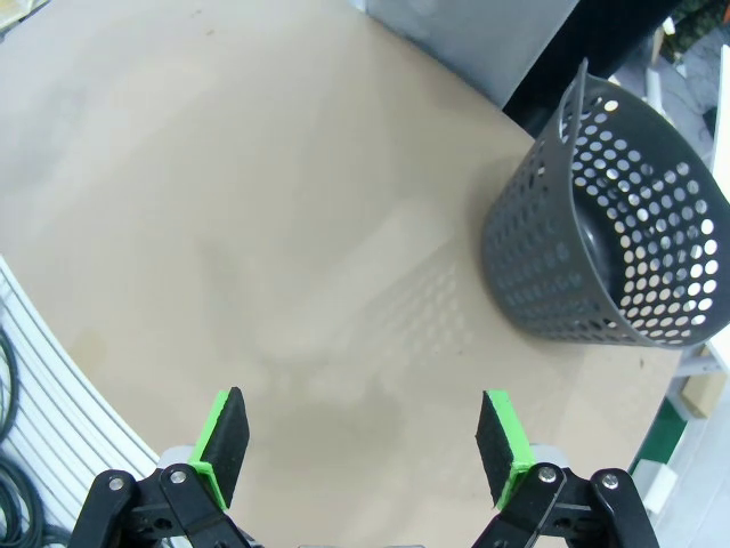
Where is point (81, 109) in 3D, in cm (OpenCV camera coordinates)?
(-37.6, -23.4, 42.0)

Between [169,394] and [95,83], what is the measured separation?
1.393 ft

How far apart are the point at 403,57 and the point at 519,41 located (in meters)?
0.169

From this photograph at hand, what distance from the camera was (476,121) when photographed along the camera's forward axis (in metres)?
0.504

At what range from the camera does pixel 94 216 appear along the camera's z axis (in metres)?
0.397

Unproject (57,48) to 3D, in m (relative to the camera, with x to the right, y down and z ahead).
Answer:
(-0.478, -0.368, 0.433)

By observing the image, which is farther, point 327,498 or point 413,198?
point 413,198

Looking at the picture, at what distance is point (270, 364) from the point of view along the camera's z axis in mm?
399

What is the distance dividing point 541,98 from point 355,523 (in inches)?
22.59

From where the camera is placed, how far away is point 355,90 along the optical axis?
1.588 feet

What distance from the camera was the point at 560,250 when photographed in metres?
0.286

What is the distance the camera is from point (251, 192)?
1.423 ft

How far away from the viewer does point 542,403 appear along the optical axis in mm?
438

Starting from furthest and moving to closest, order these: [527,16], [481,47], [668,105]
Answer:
[668,105], [481,47], [527,16]

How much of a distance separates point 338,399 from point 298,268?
0.139 metres

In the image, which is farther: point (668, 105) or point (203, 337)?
point (668, 105)

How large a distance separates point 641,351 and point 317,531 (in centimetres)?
47.2

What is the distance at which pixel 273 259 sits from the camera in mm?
422

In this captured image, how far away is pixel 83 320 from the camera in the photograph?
37.3 centimetres

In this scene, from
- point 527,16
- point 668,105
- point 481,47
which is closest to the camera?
point 527,16

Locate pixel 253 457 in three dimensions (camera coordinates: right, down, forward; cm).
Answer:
(-11.1, 17.0, 37.7)

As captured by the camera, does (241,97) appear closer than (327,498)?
No

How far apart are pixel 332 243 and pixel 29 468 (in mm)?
584
